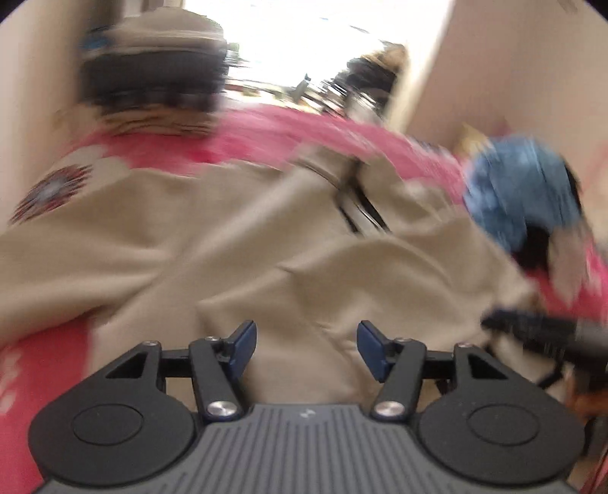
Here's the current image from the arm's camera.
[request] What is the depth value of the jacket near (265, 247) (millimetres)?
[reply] 253 mm
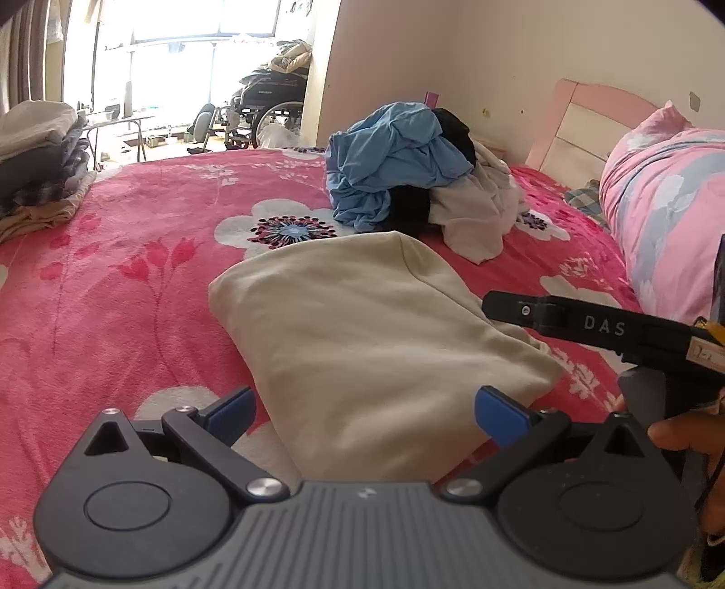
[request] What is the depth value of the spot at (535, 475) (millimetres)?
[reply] 59 mm
